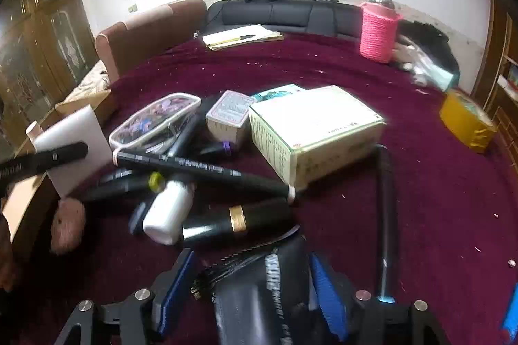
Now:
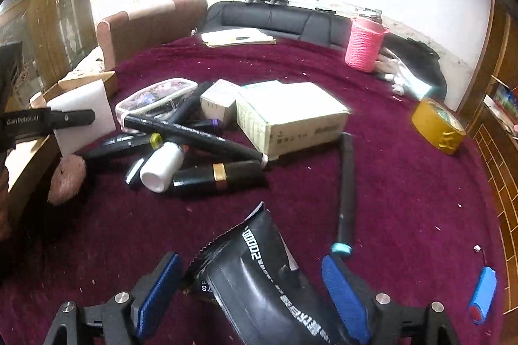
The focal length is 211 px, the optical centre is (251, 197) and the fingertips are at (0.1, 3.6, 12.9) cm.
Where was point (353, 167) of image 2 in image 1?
[392, 190]
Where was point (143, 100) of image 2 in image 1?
[138, 127]
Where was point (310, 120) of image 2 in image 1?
[341, 139]
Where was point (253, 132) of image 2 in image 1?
[275, 159]
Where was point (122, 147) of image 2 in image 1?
[119, 190]
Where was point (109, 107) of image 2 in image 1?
[103, 137]
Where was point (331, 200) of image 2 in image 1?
[372, 239]
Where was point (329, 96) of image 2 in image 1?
[357, 101]
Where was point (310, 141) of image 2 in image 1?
[343, 162]
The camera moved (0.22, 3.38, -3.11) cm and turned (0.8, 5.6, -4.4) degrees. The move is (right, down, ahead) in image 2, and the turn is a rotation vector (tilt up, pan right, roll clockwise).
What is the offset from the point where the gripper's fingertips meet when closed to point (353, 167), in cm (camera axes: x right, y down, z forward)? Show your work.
Match in image 1: (392, 190)
Lens distortion: too large to triangulate
Depth by eye ~ 18.3 cm
Right of the camera ~ 9.7 cm
Down from the camera ~ -2.8 cm
From the fingertips = (right, down, depth) - fingertips = (9.7, -2.8, 18.3) - (0.1, 3.6, 12.9) = (9.6, -6.4, 5.4) cm
If I closed now, would that point be between the fingertips? no
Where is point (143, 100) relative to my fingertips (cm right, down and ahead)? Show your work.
Match in image 1: (138, 127)
Lens distortion: too large to triangulate
Depth by eye ~ 18.7 cm
Right of the camera ~ -11.5 cm
Down from the camera ~ -10.3 cm
From the fingertips = (right, down, depth) - fingertips = (-11.5, -10.3, 18.7) - (0.1, 3.6, 12.9) = (-11.6, -13.9, 5.8) cm
If I closed now, would that point be between the fingertips? no
